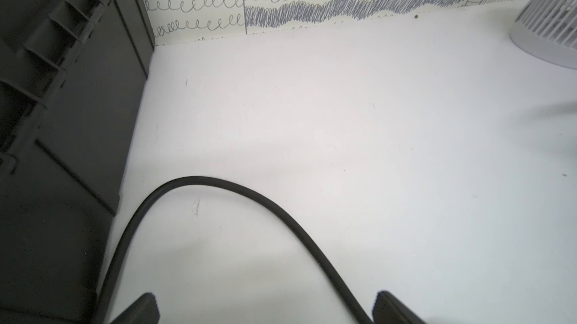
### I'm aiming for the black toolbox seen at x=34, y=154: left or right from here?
Left

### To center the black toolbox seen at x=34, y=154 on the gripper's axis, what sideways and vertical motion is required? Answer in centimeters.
Left by 11.2 cm, then up by 4.7 cm

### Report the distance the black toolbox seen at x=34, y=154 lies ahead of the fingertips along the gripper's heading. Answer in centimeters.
4.0 cm

